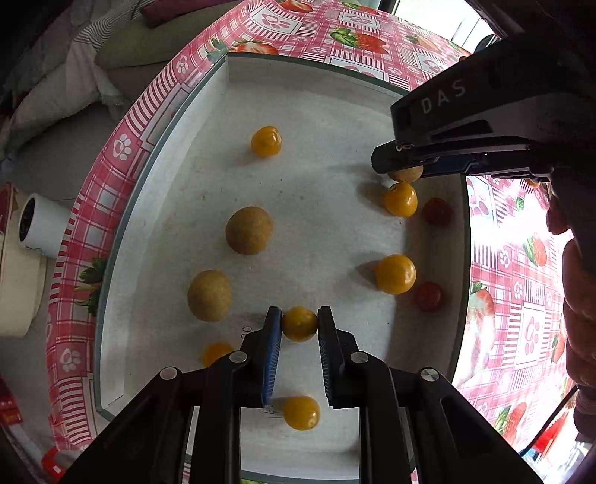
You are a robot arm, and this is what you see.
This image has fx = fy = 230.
What's the camera's distance to pixel (x=263, y=162)?

150 mm

How much farther off is pixel (x=347, y=66) than pixel (x=444, y=222)?

48 mm

Depth to pixel (x=256, y=181), please.

147 mm

Checking: how far is pixel (x=444, y=222) from pixel (x=421, y=341)?

87 mm

